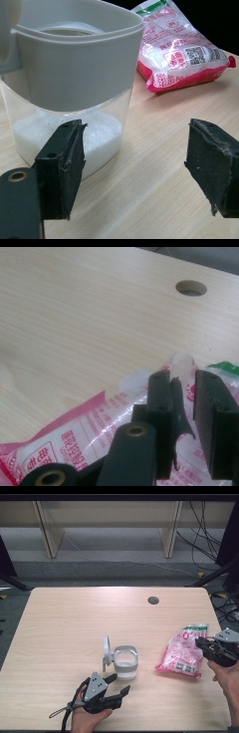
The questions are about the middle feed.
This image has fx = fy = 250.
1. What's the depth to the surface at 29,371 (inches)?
11.2
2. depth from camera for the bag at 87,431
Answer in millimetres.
171
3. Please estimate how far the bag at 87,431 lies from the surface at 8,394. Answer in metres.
0.129
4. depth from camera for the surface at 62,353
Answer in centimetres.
30.1
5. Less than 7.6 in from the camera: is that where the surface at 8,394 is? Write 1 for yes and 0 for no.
0
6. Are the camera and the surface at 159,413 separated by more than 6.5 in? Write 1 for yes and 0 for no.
0
